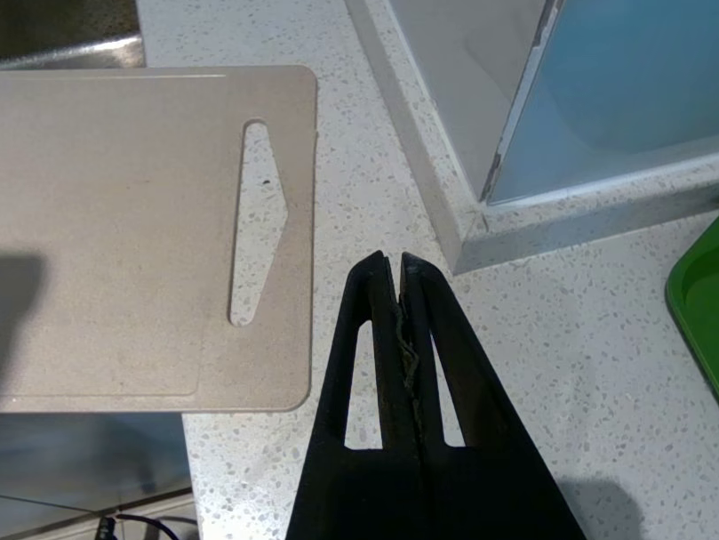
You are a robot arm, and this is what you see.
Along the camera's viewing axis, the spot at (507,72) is 253 mm out.
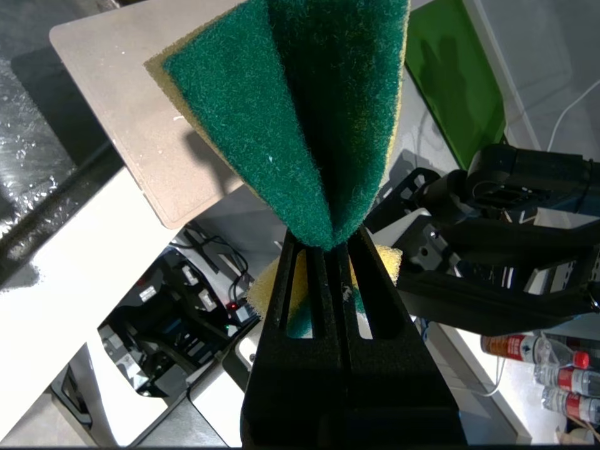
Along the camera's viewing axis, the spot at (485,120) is 1003 mm out.
